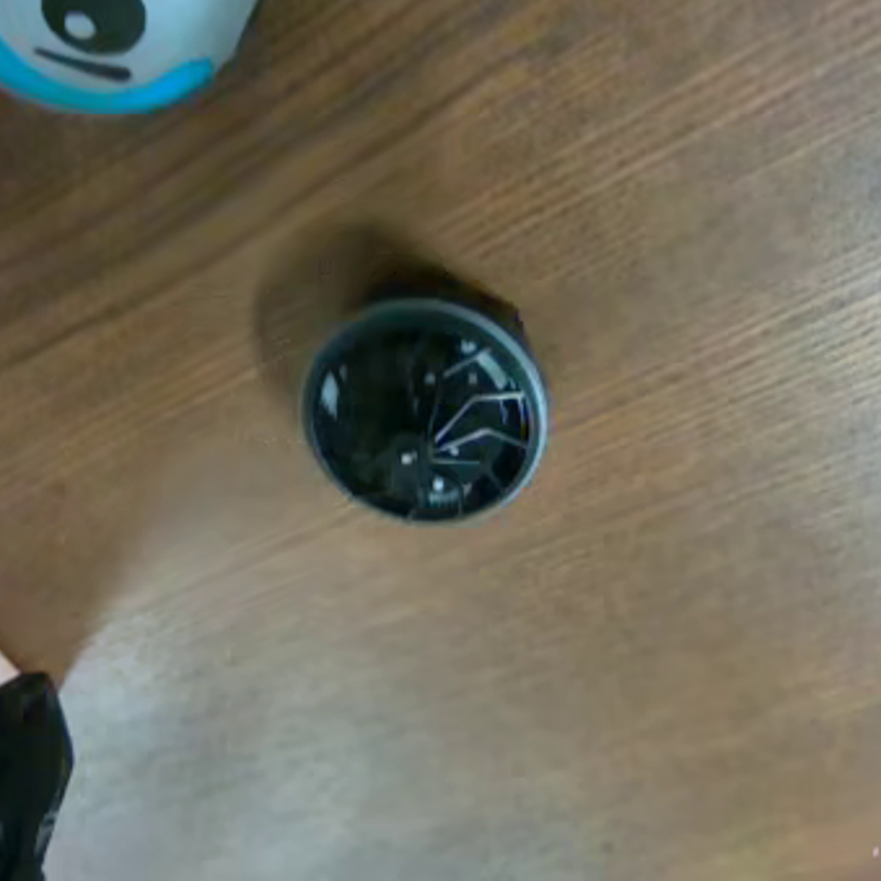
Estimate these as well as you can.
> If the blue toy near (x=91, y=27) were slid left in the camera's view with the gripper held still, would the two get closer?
no
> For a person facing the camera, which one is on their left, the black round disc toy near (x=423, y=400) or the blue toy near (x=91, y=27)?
the black round disc toy
